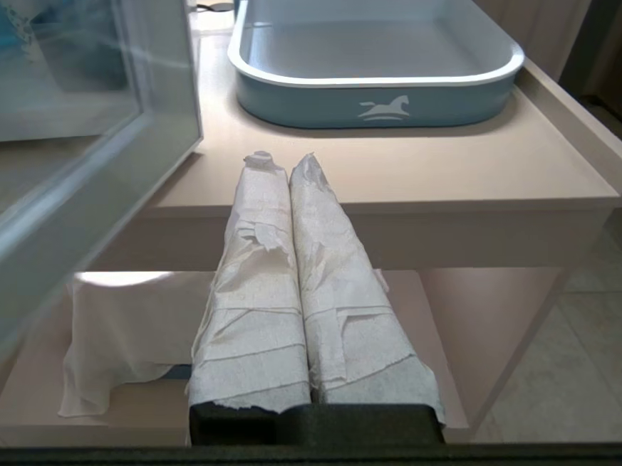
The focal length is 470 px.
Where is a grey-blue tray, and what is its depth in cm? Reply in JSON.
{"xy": [373, 54], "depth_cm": 68.5}
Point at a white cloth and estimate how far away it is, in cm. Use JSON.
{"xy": [124, 331], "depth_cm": 75.0}
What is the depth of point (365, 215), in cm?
44.2
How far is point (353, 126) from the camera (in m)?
0.530
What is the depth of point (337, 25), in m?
0.767
